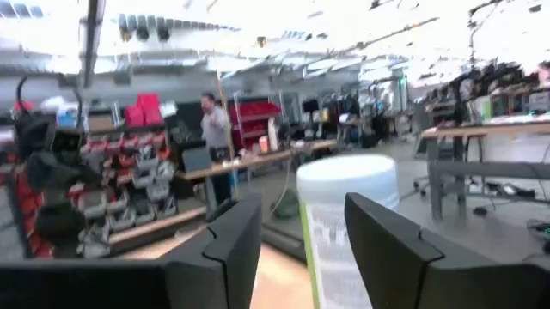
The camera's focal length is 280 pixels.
checking depth order, pixel 139,27 or pixel 422,248 nearer the camera?
Pixel 422,248

checking depth order, pixel 498,174 or pixel 274,45 nearer the camera?
Pixel 498,174

checking depth order, pixel 146,220 or pixel 368,141 nearer the camera?
Pixel 146,220

What's the camera depth reading for pixel 399,110?
5.41 meters

Based on this photo, what's the distance between pixel 139,27 and pixel 422,248?
4.49 meters

